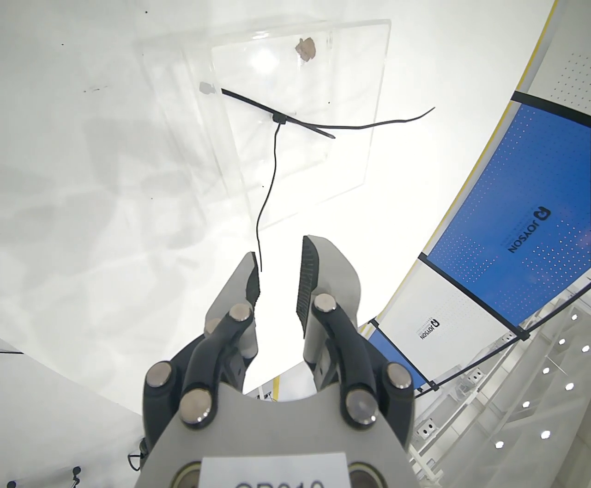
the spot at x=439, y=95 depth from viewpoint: 8.8 inches.
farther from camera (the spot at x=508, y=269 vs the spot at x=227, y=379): The spot at x=508, y=269.
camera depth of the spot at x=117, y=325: 7.5 inches.
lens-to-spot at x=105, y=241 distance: 5.7 inches.
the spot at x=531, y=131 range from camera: 43.6 inches.
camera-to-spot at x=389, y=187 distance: 11.1 inches.
